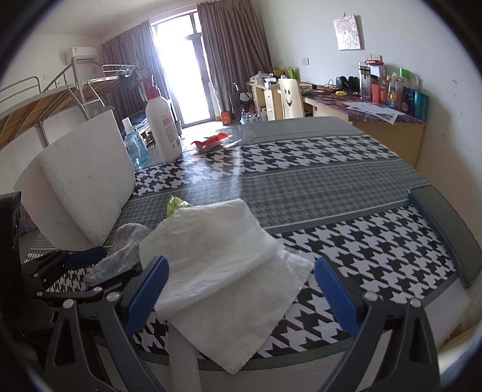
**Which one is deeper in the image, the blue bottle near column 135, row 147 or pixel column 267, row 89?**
pixel column 267, row 89

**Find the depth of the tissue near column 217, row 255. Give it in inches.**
5.9

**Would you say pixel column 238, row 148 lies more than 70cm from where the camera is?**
no

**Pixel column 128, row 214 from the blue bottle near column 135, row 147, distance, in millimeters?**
217

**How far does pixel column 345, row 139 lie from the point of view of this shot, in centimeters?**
33.0

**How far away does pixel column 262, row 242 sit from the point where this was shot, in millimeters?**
155

